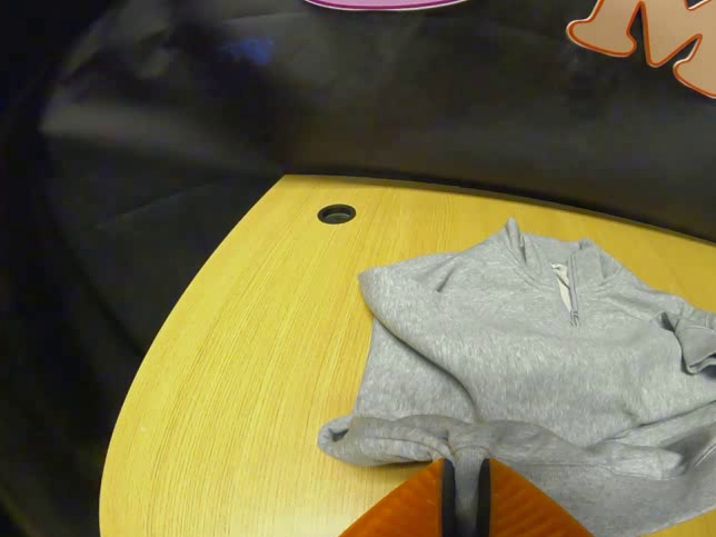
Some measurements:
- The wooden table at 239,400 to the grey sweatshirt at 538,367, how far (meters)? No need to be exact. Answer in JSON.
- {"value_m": 0.25}
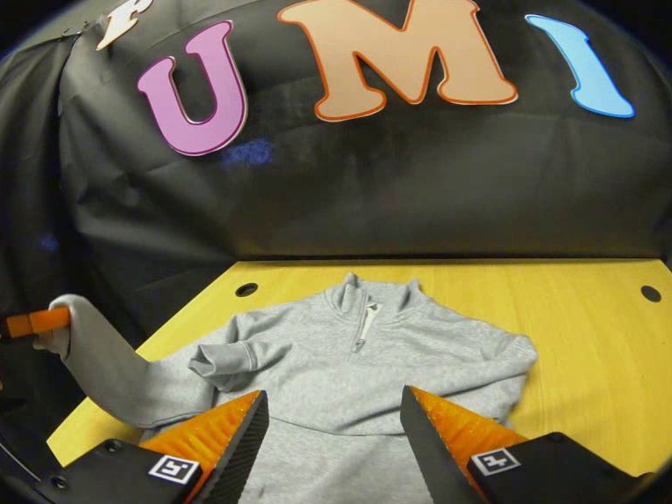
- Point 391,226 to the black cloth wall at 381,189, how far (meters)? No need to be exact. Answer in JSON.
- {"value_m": 0.09}
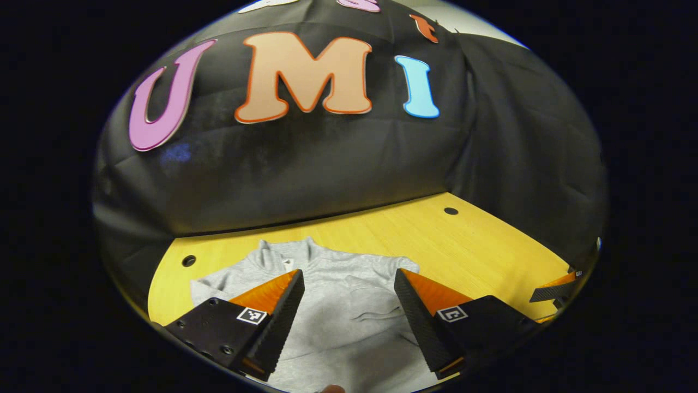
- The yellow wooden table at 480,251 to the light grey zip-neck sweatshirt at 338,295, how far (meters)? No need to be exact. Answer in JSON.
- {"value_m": 0.37}
